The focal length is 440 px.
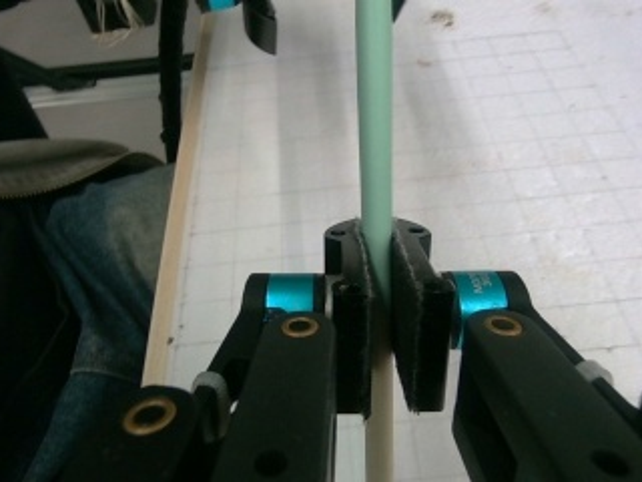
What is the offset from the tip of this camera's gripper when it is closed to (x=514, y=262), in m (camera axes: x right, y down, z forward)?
(0.078, 0.003, 0.085)

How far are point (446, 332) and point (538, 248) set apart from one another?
0.487 feet

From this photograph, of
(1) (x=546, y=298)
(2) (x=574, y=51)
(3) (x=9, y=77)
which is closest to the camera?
(1) (x=546, y=298)

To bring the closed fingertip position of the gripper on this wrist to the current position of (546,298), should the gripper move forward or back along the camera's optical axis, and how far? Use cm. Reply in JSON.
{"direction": "forward", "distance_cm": 7.4}

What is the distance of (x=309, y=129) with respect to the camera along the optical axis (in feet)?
0.849

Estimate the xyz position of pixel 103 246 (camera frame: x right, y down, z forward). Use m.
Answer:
(-0.157, 0.004, 0.318)

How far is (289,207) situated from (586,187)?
15.1cm

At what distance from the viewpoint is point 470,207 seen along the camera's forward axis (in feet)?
0.709

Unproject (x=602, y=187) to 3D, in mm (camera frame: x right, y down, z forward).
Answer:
(142, -27, 216)

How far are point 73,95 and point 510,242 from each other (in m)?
1.542

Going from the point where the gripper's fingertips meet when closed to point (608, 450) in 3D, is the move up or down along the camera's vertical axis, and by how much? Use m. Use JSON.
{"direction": "down", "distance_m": 0.016}

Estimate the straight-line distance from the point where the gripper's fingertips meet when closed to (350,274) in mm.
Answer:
30

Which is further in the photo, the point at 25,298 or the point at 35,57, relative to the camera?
the point at 35,57

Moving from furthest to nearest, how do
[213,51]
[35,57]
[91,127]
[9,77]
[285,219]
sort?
[35,57] → [91,127] → [9,77] → [213,51] → [285,219]

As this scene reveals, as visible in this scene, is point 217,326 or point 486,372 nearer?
point 486,372

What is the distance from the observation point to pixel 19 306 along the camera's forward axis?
0.274 m

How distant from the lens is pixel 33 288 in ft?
0.947

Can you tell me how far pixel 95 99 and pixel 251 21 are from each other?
1.434m

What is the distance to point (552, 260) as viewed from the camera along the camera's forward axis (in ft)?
0.643

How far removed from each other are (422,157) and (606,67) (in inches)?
5.53

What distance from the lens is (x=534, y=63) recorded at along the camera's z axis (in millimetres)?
274

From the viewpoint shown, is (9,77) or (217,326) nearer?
(217,326)

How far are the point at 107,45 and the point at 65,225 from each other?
1483 mm

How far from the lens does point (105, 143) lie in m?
0.420

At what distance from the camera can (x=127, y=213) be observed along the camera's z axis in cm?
32.8

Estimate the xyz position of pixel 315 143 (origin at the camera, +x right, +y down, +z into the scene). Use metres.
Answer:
(-0.003, -0.056, 0.251)

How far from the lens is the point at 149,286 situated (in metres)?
0.313
